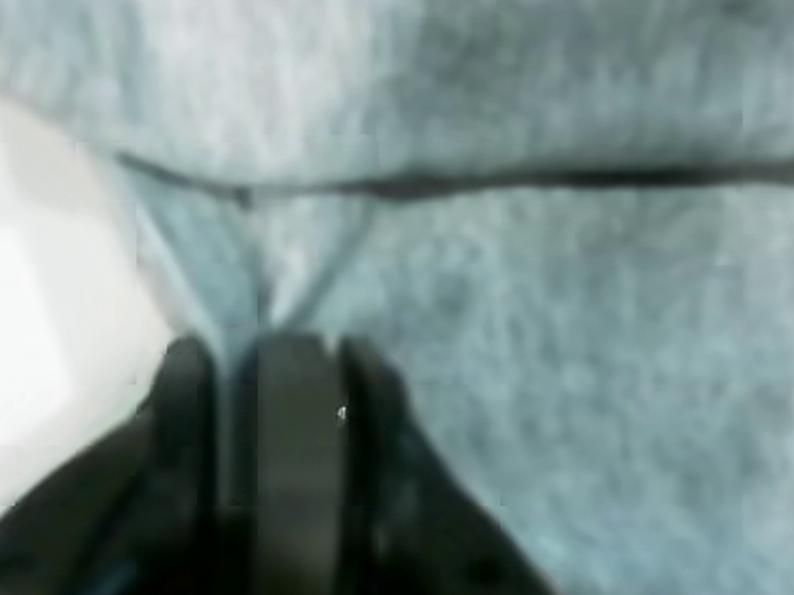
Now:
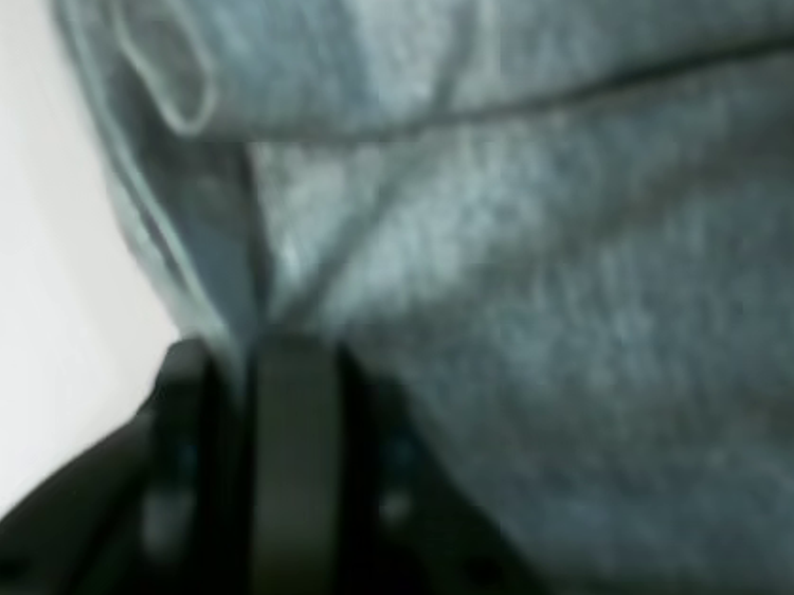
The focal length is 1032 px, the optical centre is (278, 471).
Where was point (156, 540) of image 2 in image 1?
on the gripper
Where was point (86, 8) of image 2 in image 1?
out of view
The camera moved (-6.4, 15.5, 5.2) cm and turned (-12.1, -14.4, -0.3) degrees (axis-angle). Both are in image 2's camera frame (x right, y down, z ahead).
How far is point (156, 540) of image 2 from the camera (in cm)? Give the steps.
Match in image 1: it moves with the camera, so can't triangulate
Depth by eye ≈ 9.2 cm
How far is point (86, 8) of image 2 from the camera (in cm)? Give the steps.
Match in image 1: out of view, so can't triangulate
Depth by eye ≈ 11.1 cm
